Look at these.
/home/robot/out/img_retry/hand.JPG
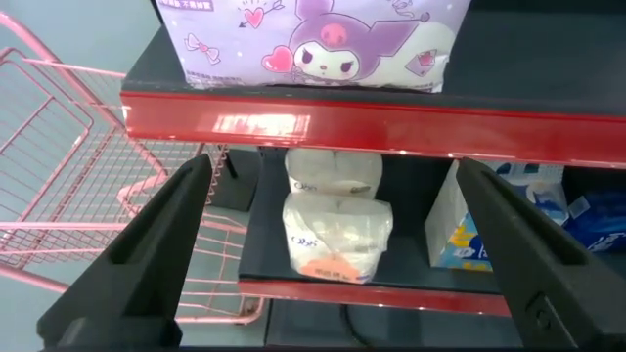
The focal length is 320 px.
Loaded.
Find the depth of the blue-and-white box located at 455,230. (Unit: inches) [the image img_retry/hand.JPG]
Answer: 19.6 inches
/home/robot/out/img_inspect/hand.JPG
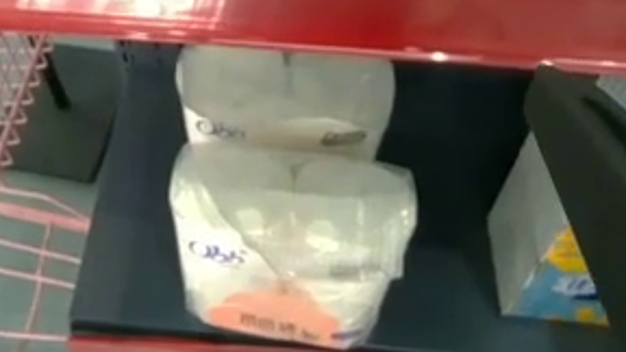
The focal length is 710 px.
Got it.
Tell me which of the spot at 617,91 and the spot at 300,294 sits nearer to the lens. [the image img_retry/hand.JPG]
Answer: The spot at 617,91
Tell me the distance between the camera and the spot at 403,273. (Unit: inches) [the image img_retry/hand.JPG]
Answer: 23.4 inches
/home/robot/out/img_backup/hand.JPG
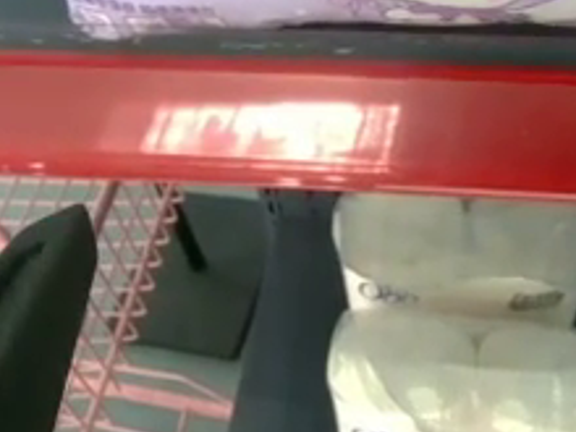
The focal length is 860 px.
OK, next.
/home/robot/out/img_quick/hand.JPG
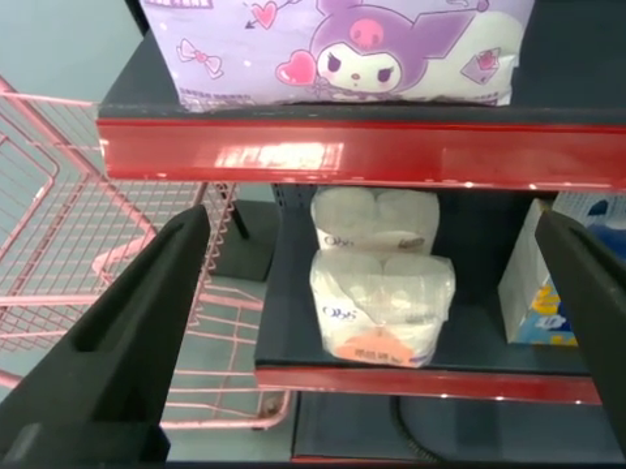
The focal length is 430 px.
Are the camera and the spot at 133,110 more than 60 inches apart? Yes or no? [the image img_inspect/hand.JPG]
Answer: No
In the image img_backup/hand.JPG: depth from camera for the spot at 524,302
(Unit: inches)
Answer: 19.7 inches
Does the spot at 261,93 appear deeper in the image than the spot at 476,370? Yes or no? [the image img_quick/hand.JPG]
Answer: No
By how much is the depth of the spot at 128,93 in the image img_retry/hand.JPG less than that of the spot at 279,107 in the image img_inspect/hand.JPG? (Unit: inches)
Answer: 10.3 inches
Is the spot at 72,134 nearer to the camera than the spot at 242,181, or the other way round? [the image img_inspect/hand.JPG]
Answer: The spot at 242,181
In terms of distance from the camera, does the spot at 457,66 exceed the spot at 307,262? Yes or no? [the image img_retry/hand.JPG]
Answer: No
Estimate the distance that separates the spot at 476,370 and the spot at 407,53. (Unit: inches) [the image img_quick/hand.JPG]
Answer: 19.2 inches
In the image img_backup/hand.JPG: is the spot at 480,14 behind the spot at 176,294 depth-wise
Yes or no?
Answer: No
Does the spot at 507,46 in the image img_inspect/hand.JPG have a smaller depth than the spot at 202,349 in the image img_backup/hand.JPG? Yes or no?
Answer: Yes
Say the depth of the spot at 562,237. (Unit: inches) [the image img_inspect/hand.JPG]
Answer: 20.5 inches
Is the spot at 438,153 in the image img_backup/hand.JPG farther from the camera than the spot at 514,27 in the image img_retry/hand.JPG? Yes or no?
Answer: No
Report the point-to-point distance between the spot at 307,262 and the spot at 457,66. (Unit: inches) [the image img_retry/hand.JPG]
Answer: 14.8 inches
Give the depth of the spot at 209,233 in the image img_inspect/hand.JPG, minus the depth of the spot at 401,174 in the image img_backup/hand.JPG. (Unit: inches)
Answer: 8.7 inches
